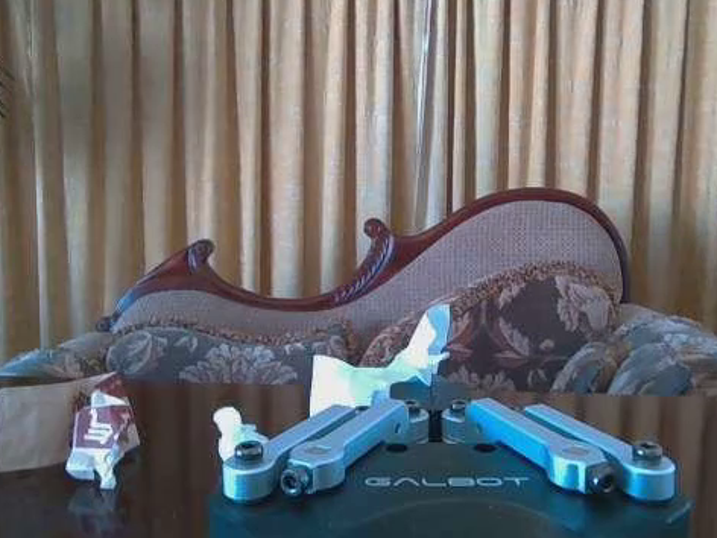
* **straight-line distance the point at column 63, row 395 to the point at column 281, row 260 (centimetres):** 193.8
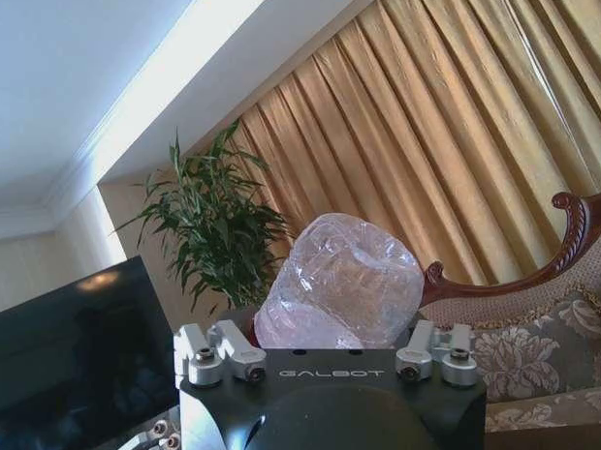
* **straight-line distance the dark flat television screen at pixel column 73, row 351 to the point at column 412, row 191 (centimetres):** 214.1
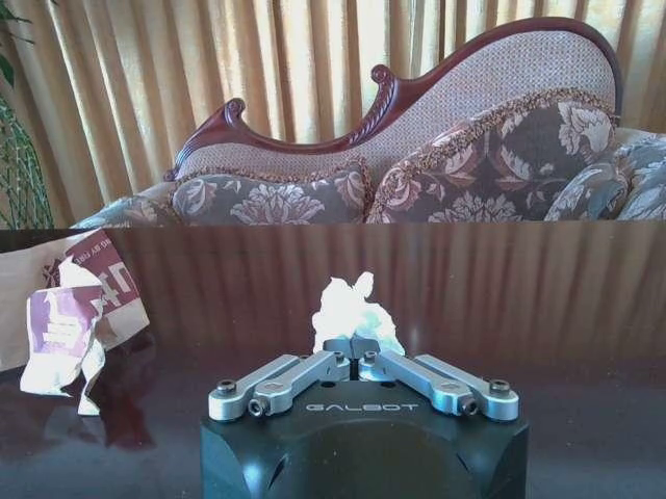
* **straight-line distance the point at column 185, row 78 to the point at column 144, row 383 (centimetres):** 218.5
